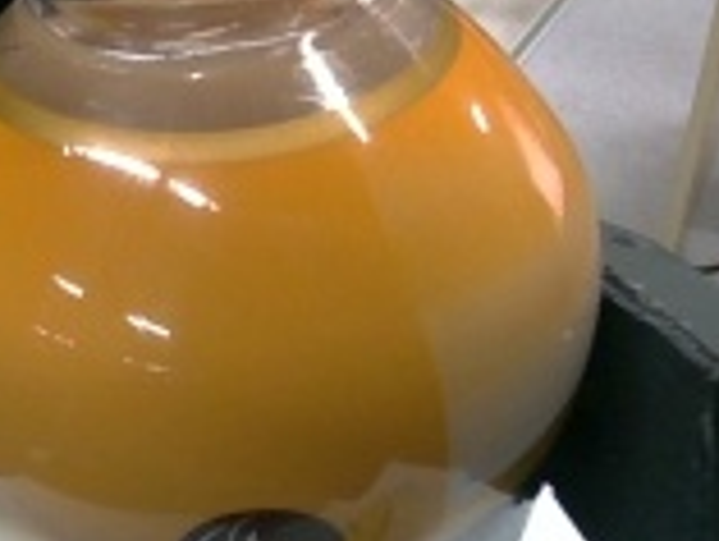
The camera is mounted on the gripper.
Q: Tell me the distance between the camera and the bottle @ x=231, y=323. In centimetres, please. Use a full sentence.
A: The distance from the camera to the bottle @ x=231, y=323 is 6.3 cm.
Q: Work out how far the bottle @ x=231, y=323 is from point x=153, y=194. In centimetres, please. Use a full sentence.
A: Point x=153, y=194 lies at a distance from the bottle @ x=231, y=323 of about 1.0 cm.
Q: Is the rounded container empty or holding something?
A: Holding orange liquid
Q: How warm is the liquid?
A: I can't tell its temperature from a photo.
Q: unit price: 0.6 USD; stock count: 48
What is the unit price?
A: 0.6 USD
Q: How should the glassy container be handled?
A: Gently, keeping it level
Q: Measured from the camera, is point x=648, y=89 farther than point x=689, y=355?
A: Yes.
